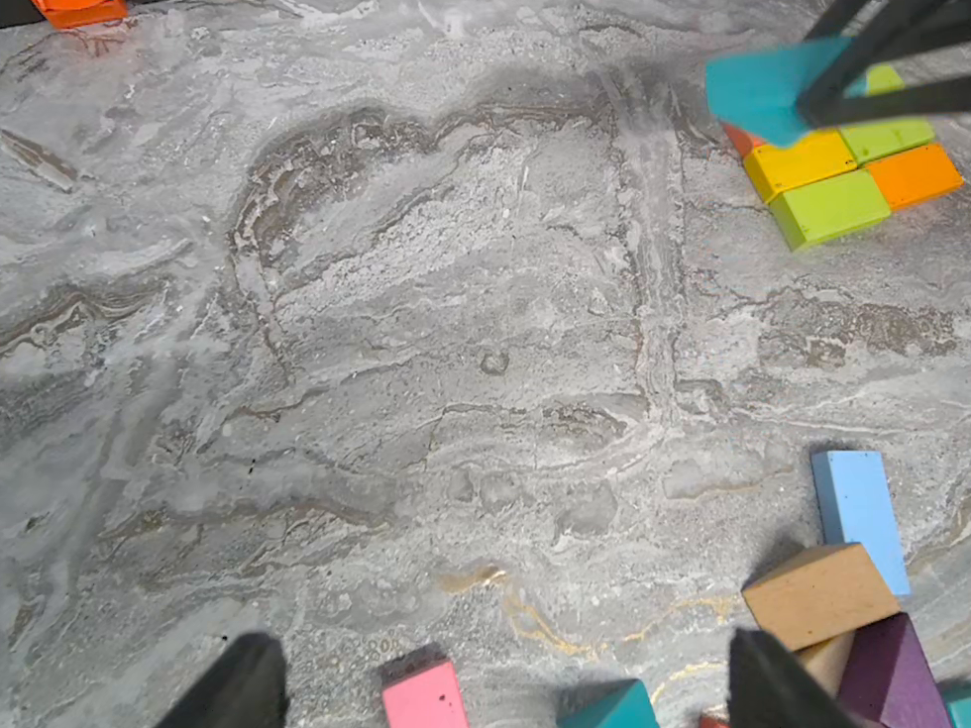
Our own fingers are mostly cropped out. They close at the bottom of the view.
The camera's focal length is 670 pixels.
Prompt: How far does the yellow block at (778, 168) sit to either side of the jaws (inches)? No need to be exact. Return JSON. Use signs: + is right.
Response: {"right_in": 6}

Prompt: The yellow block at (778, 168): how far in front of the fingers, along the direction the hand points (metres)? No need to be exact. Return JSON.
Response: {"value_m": 0.30}

